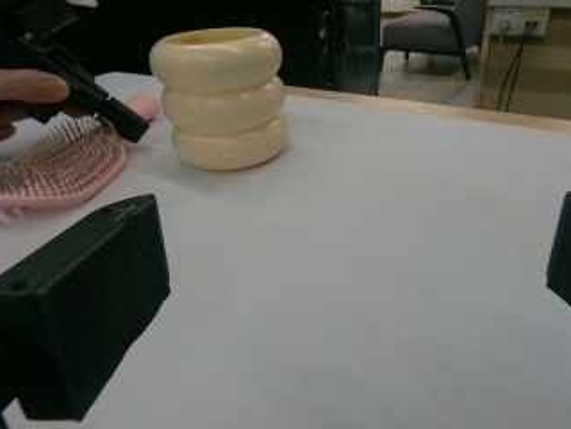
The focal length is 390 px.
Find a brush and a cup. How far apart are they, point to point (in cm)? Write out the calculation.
Brush: at (59, 168), depth ≈ 31.4 cm
Cup: at (220, 99), depth ≈ 29.4 cm
Difference in the image plane ≈ 14.6 cm
Depth difference = 31.4 − 29.4 = 2.0 cm
Total distance = √(difference in the image plane² + depth difference²) = √(14.6² + 2.0²) = 14.7 cm
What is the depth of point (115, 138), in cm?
34.8
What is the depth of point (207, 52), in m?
0.278
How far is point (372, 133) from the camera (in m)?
0.392
